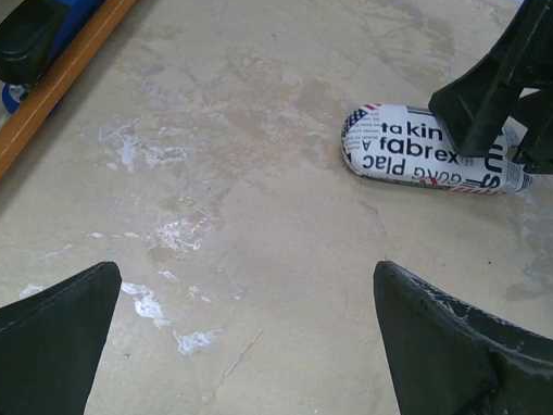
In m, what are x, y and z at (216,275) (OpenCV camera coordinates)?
(-0.041, 0.046, 0.288)

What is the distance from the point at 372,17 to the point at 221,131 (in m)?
0.204

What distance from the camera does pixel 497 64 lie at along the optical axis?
26.0 centimetres

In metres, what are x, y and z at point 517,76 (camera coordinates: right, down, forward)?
(0.136, -0.074, 0.238)

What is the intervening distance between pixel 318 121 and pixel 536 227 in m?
0.201

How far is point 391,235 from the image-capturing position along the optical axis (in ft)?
1.065

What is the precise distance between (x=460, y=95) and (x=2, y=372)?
0.304 m

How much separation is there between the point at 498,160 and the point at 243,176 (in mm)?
196

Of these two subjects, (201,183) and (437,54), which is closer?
(201,183)

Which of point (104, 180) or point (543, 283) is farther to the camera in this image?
point (543, 283)

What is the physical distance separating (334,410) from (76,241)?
0.200 m

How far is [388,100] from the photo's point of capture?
375 millimetres

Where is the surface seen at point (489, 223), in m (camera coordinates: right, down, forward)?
(0.173, 0.013, 0.345)

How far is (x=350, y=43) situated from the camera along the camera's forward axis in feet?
1.289

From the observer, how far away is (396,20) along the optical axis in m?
0.418

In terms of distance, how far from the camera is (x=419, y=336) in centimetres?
10.6

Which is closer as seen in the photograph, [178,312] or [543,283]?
[178,312]

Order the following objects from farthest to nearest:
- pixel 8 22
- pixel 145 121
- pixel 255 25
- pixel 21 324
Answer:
pixel 255 25
pixel 145 121
pixel 8 22
pixel 21 324

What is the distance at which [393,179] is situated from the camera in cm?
32.9

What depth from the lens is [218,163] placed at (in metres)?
0.320

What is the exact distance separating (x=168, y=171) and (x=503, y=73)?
8.88 inches

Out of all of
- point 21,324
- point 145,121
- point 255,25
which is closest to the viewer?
point 21,324

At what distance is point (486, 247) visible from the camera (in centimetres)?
33.7
